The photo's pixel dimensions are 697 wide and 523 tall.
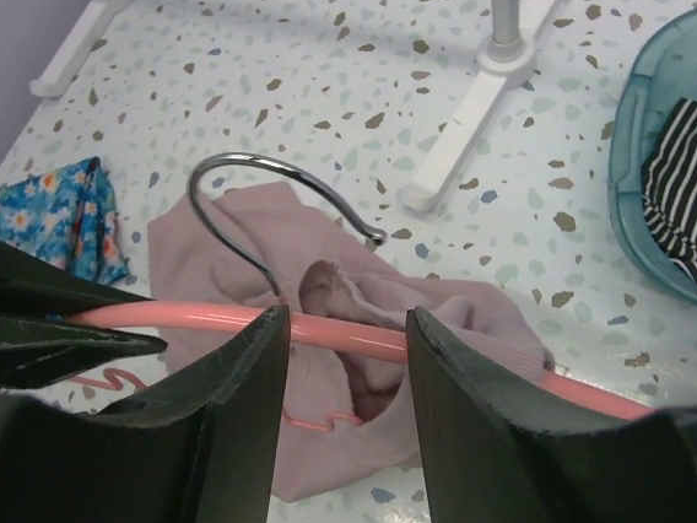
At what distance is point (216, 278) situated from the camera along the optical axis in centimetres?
47.2

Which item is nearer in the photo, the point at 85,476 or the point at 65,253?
the point at 85,476

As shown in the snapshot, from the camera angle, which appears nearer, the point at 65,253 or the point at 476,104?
the point at 476,104

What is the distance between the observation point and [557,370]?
0.395 metres

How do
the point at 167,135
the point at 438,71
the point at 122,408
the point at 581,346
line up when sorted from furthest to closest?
the point at 167,135, the point at 438,71, the point at 581,346, the point at 122,408

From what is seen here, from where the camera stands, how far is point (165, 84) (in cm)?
61.7

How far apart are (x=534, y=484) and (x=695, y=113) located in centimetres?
47.5

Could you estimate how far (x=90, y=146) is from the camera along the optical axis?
61.7cm

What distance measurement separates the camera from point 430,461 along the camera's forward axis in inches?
4.25

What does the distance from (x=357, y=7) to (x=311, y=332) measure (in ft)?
1.696

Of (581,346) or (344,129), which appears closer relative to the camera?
(581,346)

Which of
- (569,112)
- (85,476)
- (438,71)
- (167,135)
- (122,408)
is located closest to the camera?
(85,476)

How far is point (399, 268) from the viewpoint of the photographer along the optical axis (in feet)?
1.498

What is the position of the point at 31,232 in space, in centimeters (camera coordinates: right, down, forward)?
(-36.5, -3.3, 55.1)

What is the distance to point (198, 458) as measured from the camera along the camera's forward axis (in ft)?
0.209

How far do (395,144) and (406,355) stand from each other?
0.380m

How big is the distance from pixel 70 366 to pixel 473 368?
0.214 meters

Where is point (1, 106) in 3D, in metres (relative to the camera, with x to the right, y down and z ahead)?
(-0.483, -0.216, 0.663)

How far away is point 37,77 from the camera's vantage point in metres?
0.690

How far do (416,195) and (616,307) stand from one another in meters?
0.193

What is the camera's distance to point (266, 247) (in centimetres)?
48.5

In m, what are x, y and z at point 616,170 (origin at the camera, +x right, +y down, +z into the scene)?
(0.200, -0.068, 0.356)

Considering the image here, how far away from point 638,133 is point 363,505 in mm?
363
